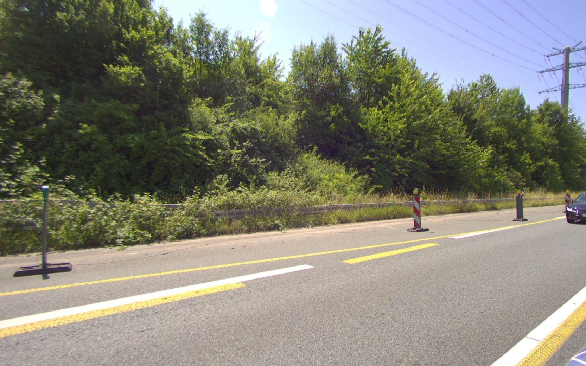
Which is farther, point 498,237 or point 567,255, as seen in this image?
point 498,237

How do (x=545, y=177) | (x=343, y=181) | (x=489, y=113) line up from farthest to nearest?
(x=489, y=113)
(x=545, y=177)
(x=343, y=181)

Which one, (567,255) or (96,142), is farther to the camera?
(96,142)

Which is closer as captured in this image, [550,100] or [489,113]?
[489,113]

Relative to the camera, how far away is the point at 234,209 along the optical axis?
40.3 feet

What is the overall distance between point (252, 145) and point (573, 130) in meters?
71.5

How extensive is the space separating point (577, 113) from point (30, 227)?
7568cm

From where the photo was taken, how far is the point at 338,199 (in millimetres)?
17690

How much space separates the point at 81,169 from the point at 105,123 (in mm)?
2131

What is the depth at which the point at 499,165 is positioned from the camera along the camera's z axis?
37239 millimetres

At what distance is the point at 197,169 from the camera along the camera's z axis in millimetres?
14925

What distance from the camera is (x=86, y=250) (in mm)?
8444

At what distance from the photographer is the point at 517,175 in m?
37.2

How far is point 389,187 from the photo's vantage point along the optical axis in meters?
24.0

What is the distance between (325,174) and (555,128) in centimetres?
5579

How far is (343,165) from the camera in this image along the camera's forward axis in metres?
22.4

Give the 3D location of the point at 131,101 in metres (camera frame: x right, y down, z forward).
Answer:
(-6.61, -3.21, 14.51)

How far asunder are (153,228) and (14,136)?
581 centimetres

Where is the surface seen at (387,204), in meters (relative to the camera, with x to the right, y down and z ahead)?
(4.72, 1.02, 17.33)

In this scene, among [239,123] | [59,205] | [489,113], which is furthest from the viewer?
[489,113]

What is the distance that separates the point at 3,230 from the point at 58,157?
15.9 ft

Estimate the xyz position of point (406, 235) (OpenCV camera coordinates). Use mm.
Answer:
(3575, 1598, 10891)

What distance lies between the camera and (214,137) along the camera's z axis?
634 inches
